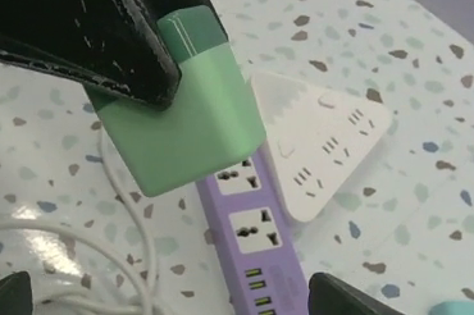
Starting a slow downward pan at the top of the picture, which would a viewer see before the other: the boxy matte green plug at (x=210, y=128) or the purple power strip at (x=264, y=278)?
The boxy matte green plug.
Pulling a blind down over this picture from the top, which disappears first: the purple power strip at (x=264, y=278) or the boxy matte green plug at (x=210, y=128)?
The boxy matte green plug.
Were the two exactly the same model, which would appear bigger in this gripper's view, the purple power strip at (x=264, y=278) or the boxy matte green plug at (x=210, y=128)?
The boxy matte green plug.
